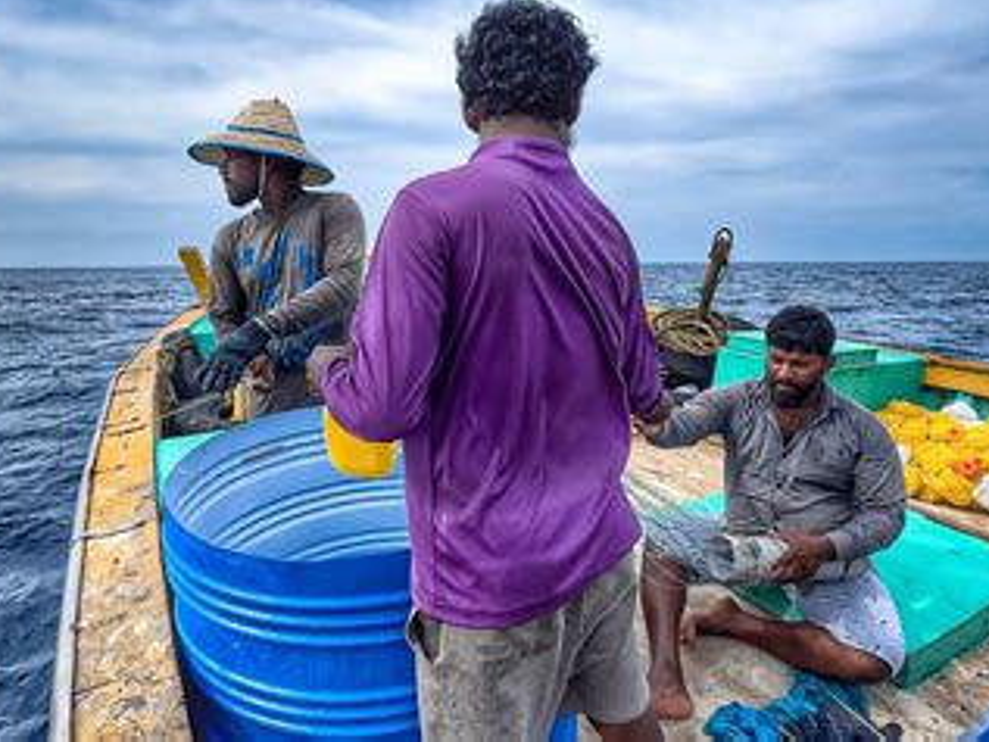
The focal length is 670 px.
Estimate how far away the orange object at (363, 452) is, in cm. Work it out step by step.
Endpoints: (322, 432), (394, 467)
True span ≈ 20.0 cm
Span in pixels = sqrt((394 - 322)^2 + (467 - 432)^2) = 80 px
Depth = focal length * true span / span in pixels = 670 * 20.0 / 80 = 167.5 cm
